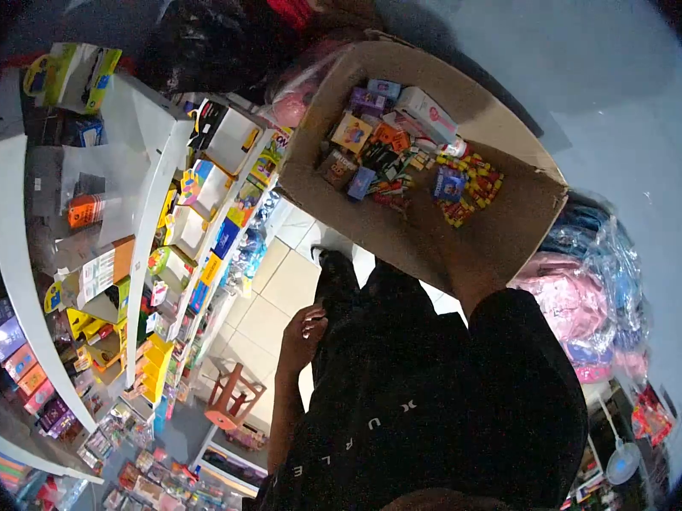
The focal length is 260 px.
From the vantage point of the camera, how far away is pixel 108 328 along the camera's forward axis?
1.477ft

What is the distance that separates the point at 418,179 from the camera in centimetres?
69.2

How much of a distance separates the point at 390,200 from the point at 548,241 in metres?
0.469

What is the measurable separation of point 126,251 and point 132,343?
1.128ft

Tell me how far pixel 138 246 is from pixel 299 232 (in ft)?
3.402

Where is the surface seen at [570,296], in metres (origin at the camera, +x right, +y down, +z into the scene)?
(0.613, 0.106, 0.494)

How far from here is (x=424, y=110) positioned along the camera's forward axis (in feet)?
1.645

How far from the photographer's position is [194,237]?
66.6 cm

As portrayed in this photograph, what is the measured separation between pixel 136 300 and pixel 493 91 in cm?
88.0

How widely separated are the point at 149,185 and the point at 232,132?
29.8cm

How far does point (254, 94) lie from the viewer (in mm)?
716

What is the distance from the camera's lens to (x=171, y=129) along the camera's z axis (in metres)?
0.261

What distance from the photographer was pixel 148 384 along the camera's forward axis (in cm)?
102.1

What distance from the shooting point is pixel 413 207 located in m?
0.710

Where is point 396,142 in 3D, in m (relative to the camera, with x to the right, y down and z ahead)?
(0.142, -0.291, 0.622)

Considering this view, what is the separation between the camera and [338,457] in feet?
1.488

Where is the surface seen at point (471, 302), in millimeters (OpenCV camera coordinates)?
(223, 80, 405)

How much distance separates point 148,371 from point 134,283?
1002 mm
